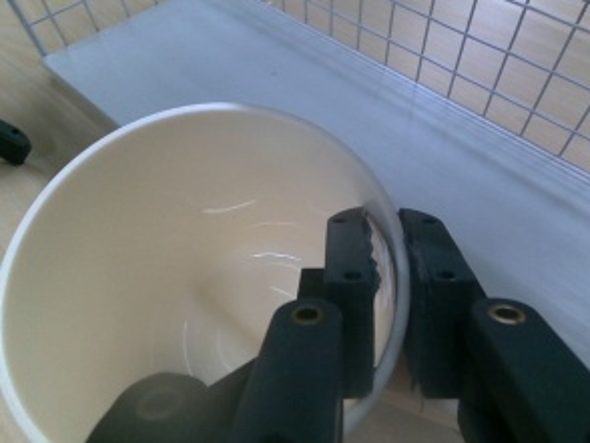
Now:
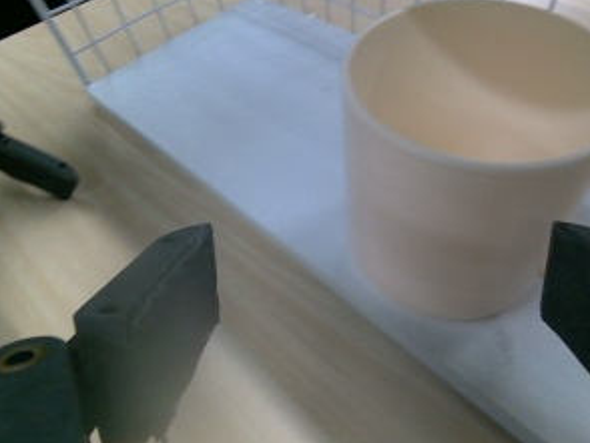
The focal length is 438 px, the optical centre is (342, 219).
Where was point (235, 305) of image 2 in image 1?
hidden
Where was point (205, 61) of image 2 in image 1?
[162, 39]
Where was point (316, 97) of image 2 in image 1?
[264, 79]
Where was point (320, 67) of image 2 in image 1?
[271, 52]
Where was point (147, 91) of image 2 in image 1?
[103, 65]
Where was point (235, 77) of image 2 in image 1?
[190, 56]
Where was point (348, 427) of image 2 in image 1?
hidden
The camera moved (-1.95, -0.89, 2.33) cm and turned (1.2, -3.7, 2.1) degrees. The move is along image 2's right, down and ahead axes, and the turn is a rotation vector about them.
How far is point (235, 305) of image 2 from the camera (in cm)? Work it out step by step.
Same point in image 1: hidden, so can't triangulate
Depth by eye ≈ 20.3 cm
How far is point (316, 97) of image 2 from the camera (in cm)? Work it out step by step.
Same point in image 1: (264, 79)
Lens distortion: small
Corrected for the turn = (264, 79) rotated by (-1.2, 3.7, -2.1) degrees = (288, 93)
Parallax in x = 288 − 316 = -28 px
Pixels from centre = 288 − 342 = -54 px
Depth = (focal length × move right − pixels from centre × move ahead) ÷ parallax = (438 × (-1.95) − (-54) × 2.33) ÷ (-28) = (-854.1 − (-125.82)) ÷ (-28) = -728.28 ÷ (-28) = 26.0 cm
